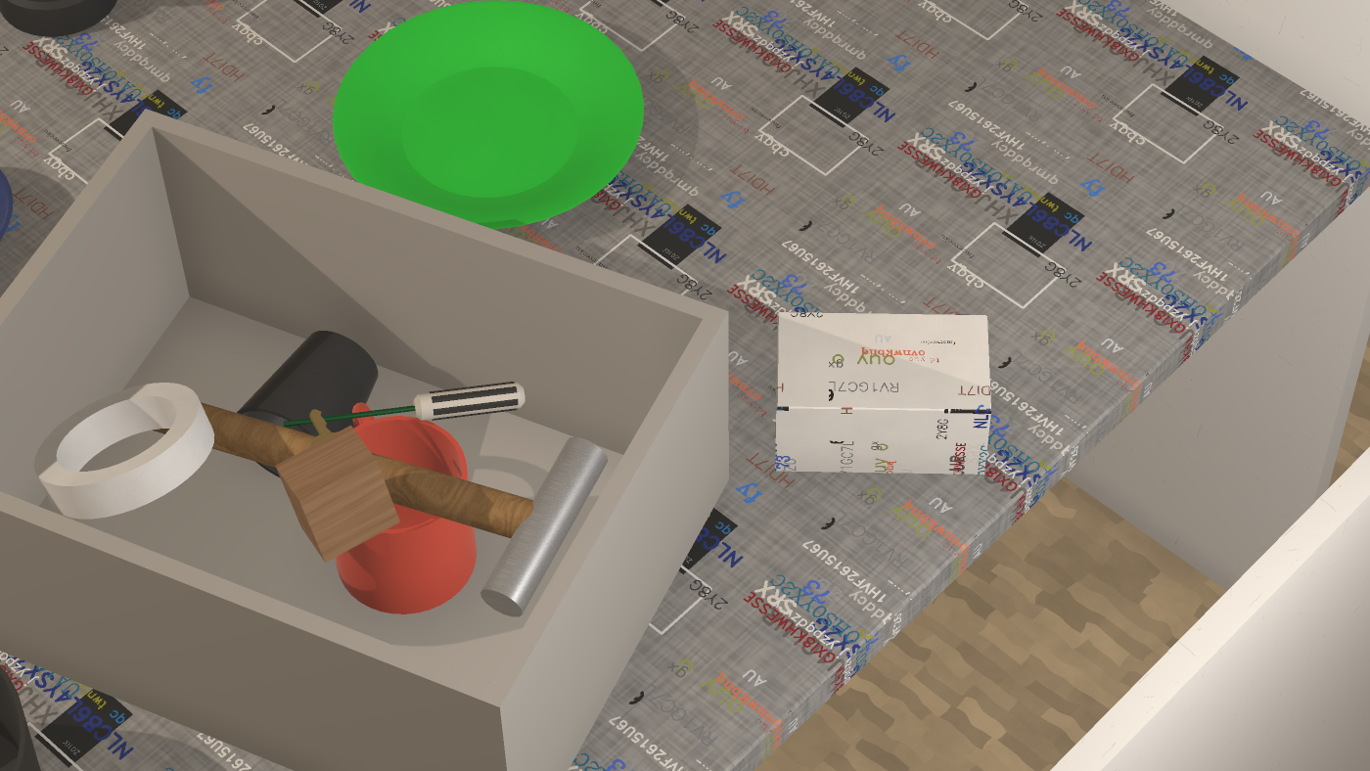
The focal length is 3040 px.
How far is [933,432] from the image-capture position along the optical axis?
1897 millimetres

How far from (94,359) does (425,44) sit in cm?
36.9

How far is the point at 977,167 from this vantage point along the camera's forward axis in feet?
6.860

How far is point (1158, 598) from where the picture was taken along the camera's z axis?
259.3 cm

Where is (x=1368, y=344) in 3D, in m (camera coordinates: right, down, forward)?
(0.620, -0.037, 2.758)

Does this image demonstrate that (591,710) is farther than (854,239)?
No

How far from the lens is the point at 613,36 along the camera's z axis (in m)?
2.171

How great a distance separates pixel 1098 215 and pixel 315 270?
0.533 metres

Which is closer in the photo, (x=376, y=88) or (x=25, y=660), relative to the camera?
(x=25, y=660)

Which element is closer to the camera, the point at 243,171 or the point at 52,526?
the point at 52,526

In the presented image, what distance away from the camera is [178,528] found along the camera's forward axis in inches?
75.18

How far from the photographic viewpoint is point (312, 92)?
2.142 metres

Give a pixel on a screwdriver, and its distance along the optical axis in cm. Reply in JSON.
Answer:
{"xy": [448, 403], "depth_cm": 184.3}

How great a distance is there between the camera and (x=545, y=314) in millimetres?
1861

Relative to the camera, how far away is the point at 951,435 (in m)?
1.899

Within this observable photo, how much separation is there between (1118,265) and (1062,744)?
60.2 cm

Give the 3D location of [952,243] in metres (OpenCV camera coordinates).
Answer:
(0.180, -0.096, 2.050)

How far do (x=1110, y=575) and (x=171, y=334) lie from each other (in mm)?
946

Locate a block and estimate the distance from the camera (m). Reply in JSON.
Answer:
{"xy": [338, 493], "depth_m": 1.728}
